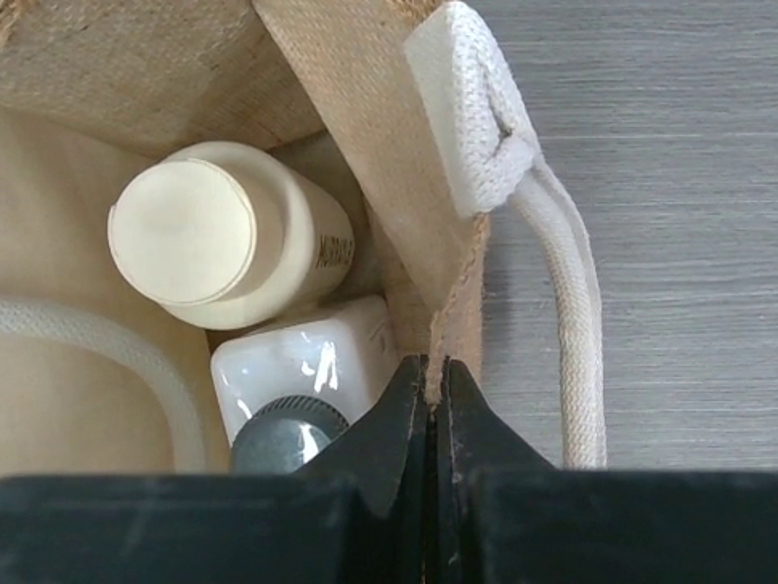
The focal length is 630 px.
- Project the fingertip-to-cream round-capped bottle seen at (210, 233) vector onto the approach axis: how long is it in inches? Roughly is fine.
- Around 2in to go.
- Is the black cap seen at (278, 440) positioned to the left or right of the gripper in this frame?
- Left!
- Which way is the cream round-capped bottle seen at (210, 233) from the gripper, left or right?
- Left, judging by the image.
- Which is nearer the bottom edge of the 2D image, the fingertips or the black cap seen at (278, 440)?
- The black cap seen at (278, 440) is closer to the bottom edge than the fingertips.
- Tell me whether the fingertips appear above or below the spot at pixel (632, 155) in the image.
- The fingertips appear below the spot at pixel (632, 155) in the image.
